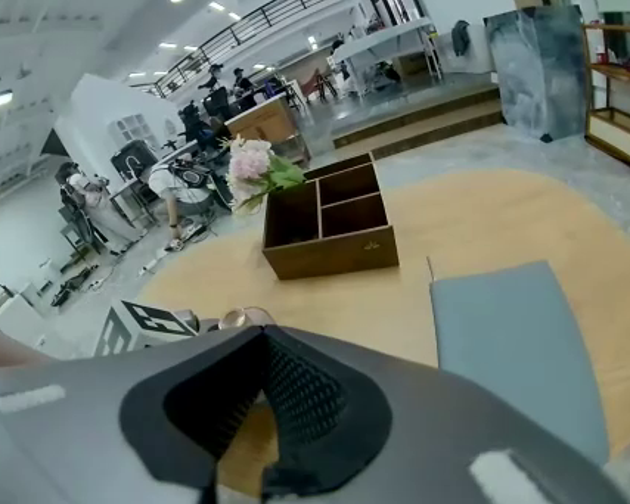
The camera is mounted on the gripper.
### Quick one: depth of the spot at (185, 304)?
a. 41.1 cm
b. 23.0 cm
a.

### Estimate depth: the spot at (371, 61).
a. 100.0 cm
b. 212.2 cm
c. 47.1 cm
b.

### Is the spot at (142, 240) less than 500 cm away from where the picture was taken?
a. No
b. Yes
b.

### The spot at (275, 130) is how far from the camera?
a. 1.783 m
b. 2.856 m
a.

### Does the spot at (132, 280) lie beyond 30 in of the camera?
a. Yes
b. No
a.

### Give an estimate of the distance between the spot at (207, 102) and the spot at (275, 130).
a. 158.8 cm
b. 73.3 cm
a.

